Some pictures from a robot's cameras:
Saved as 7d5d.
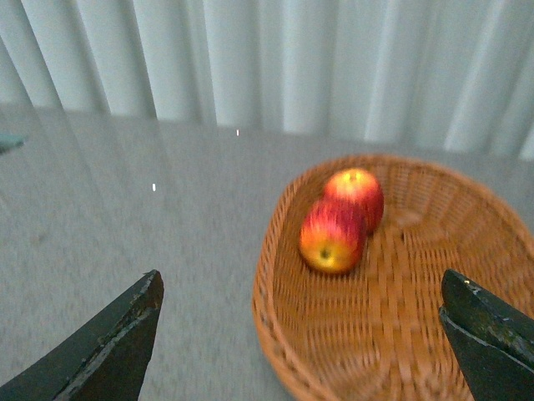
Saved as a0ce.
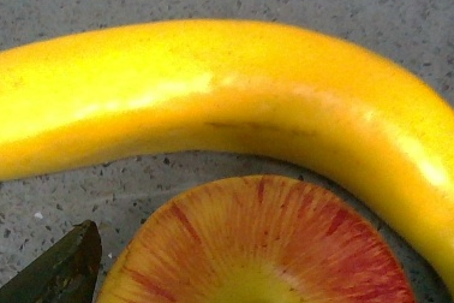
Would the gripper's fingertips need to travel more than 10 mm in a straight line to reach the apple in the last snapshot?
yes
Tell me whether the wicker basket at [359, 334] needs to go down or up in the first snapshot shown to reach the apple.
up
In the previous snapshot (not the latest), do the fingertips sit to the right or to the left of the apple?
left
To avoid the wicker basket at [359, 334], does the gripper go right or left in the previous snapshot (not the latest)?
left
